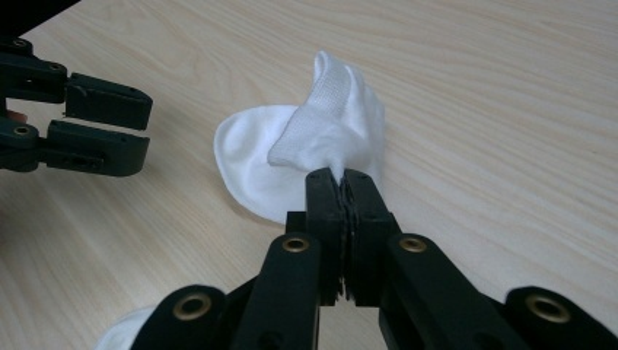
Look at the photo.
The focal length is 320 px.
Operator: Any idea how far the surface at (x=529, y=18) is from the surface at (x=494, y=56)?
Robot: 5.3 cm
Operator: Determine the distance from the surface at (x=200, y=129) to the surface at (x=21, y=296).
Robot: 13.8 cm
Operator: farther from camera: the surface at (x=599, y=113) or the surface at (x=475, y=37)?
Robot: The surface at (x=475, y=37)
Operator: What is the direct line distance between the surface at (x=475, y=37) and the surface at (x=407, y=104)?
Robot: 8.5 cm
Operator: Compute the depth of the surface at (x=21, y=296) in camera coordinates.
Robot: 17.5 cm
